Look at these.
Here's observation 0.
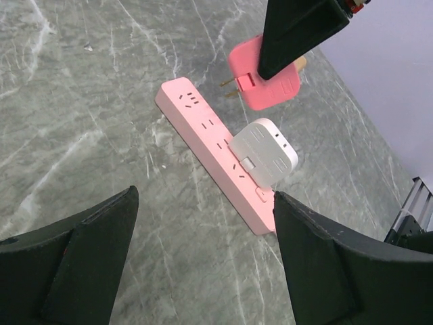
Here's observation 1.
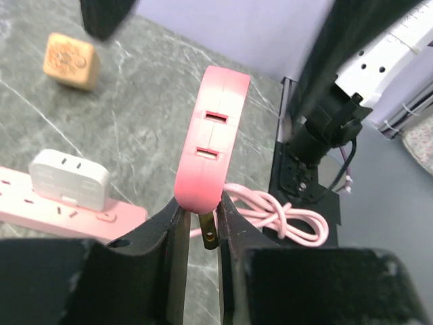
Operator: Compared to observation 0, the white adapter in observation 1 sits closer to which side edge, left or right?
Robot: left
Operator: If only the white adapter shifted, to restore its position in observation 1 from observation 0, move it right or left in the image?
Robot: left
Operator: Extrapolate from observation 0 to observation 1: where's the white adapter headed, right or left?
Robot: left
